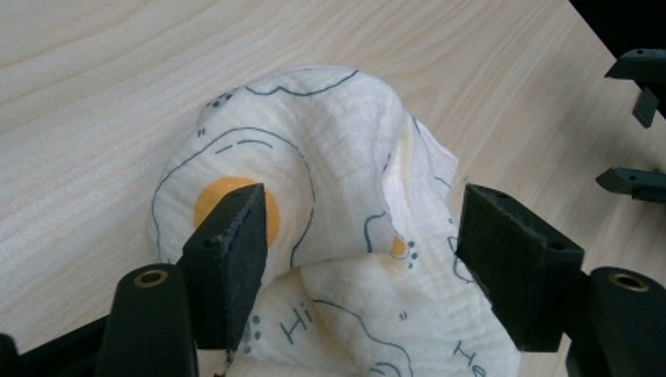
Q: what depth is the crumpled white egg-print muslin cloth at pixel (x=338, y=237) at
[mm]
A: 124 mm
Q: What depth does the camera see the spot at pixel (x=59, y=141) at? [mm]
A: 143 mm
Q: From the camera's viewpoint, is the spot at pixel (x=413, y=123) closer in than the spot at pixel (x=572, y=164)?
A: yes
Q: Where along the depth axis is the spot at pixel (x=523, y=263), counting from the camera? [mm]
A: 76 mm
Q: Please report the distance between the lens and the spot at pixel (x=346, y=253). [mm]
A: 125 mm
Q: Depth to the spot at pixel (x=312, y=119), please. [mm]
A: 139 mm
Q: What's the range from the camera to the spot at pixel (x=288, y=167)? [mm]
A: 144 mm
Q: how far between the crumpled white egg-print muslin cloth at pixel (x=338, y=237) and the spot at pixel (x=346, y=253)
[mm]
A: 7 mm
